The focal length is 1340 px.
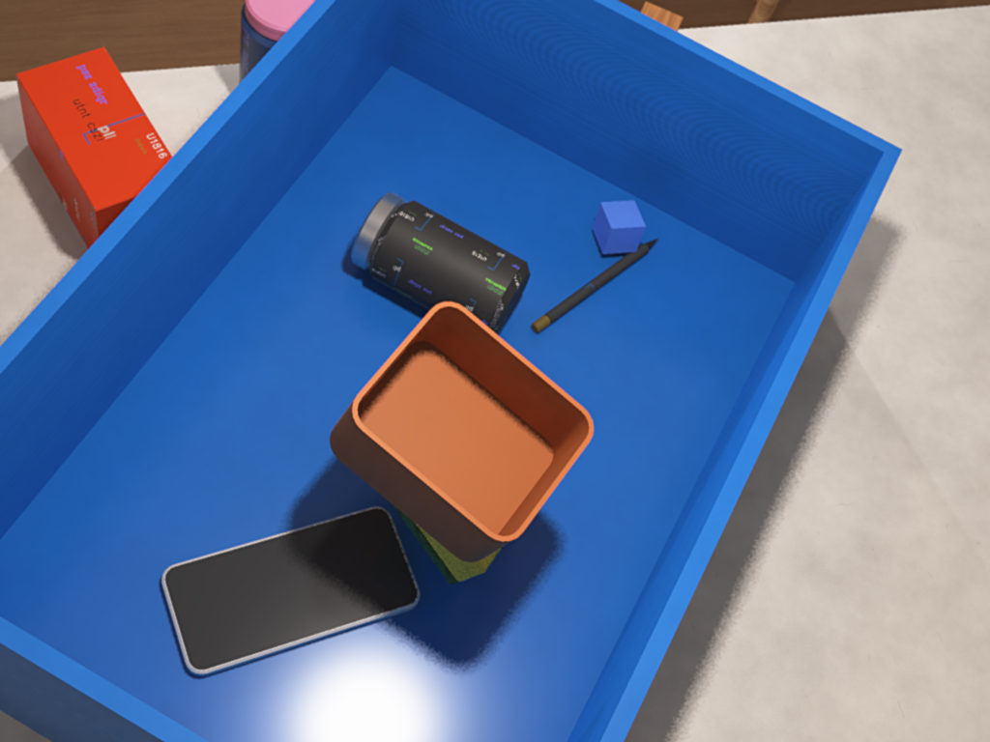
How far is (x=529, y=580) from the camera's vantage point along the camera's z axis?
909 millimetres

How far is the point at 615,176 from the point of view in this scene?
1.087 m

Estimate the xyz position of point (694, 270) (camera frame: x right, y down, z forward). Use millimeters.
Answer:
(159, -81, 1067)

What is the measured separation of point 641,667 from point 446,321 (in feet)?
0.794

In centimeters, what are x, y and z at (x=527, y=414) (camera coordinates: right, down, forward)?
(2.1, 2.8, 84.9)

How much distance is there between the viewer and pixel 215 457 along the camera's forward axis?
2.988 feet

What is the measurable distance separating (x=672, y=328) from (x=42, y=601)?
49.8cm

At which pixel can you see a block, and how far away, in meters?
(618,227), 1.026 meters

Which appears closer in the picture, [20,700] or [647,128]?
[20,700]

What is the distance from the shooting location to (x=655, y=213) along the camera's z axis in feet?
3.572

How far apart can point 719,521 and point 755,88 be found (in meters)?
0.345

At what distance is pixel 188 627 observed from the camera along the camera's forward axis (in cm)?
84.1

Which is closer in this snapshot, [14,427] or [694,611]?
[14,427]

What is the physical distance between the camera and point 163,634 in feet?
2.771

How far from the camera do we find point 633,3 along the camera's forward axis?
2.396 meters

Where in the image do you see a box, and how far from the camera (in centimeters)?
(90, 137), 93.0 centimeters

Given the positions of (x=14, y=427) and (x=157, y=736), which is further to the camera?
(x=14, y=427)

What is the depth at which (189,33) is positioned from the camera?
2.170 m

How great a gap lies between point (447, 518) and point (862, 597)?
34.7cm
